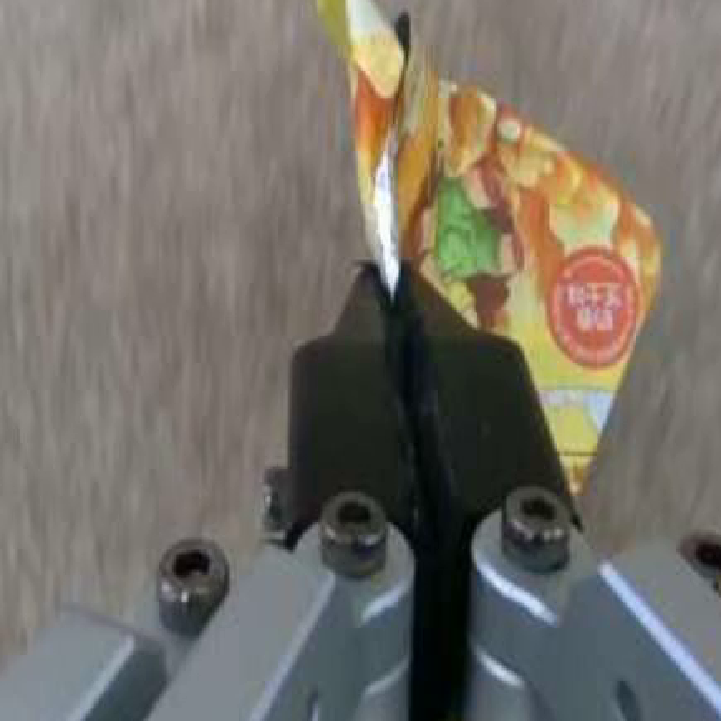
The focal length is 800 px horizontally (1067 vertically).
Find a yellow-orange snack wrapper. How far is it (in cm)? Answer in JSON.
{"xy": [514, 226], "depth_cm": 15.4}
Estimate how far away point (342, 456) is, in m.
0.109
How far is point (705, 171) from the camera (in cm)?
16.8
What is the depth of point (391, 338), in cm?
13.1
